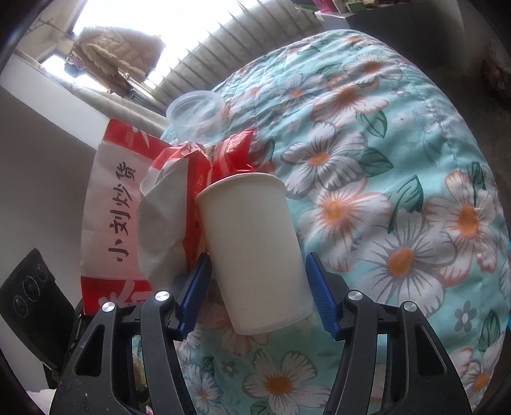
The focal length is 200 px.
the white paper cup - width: 49mm.
